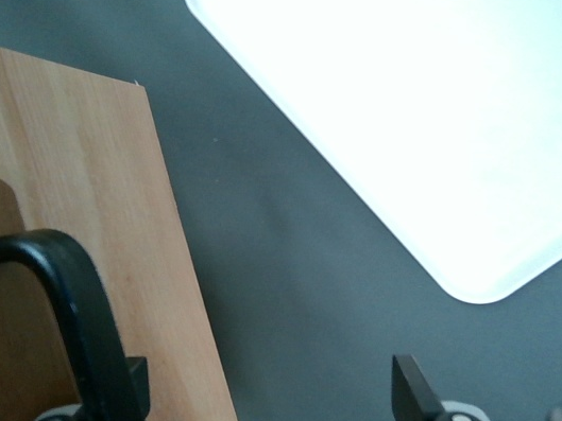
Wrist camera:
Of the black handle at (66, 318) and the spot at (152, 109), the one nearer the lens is the black handle at (66, 318).
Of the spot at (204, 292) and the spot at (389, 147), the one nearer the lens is the spot at (389, 147).
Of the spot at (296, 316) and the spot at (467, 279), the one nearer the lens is the spot at (467, 279).
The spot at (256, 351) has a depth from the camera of 405 millimetres.
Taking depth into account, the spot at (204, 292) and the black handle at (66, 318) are 318 millimetres apart.
